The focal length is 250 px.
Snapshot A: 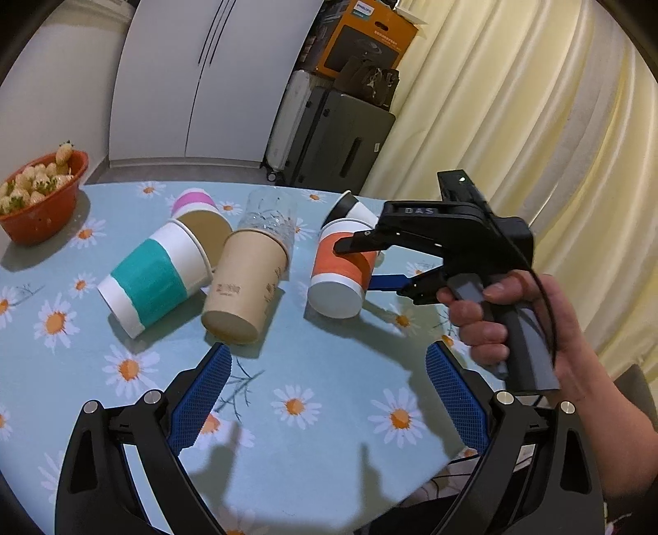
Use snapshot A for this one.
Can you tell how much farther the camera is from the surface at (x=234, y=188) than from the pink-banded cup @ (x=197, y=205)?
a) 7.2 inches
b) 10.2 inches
a) 7.2 inches
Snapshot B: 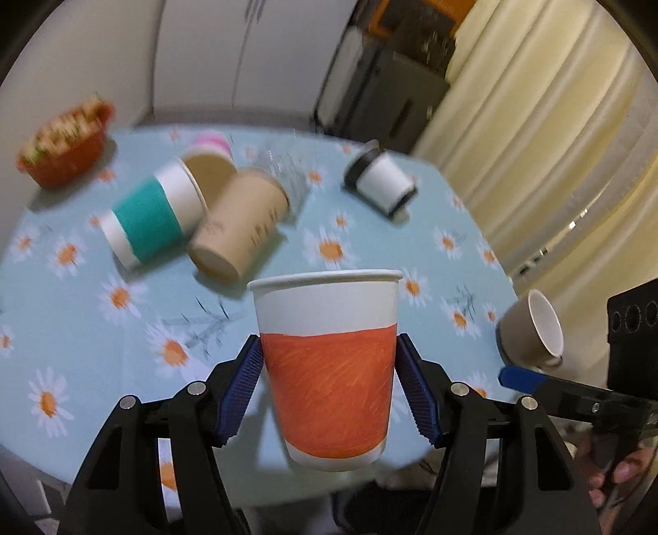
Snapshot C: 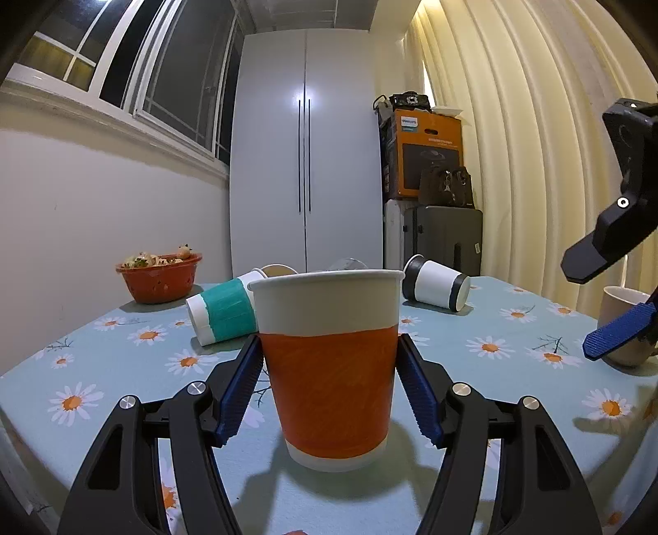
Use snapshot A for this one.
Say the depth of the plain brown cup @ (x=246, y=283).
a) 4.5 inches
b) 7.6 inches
b) 7.6 inches
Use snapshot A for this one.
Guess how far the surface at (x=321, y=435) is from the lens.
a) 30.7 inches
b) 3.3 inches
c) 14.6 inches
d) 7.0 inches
d) 7.0 inches
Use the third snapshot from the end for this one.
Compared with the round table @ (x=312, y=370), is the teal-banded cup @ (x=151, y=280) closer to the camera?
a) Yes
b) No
a) Yes
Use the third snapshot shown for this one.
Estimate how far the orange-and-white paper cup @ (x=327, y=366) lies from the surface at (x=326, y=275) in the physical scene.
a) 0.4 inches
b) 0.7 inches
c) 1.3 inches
c) 1.3 inches
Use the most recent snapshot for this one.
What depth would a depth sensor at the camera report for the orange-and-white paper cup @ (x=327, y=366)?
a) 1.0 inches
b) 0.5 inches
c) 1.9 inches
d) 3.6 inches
d) 3.6 inches
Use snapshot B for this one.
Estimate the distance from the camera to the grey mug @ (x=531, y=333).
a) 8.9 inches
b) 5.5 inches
a) 8.9 inches
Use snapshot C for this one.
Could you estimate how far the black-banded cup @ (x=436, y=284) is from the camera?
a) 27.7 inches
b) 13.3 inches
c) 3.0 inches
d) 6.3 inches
b) 13.3 inches
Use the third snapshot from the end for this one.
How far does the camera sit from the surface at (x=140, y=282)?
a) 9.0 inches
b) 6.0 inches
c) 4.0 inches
b) 6.0 inches
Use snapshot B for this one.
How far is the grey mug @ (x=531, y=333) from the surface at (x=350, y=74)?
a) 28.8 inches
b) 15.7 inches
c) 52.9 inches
c) 52.9 inches
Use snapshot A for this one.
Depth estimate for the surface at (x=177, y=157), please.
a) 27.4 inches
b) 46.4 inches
b) 46.4 inches
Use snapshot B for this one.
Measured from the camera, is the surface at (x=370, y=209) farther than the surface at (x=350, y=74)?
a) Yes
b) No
b) No
